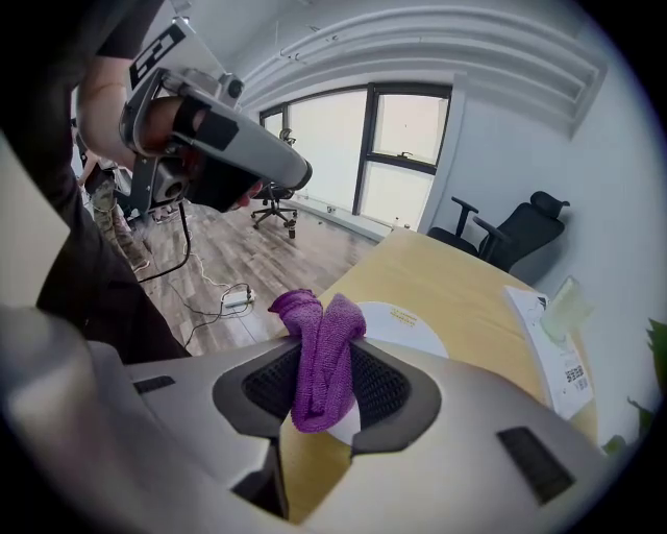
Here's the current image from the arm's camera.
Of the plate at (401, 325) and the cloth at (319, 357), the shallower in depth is the cloth.
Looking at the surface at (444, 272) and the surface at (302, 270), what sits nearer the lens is the surface at (444, 272).
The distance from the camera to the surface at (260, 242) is 1.69m.
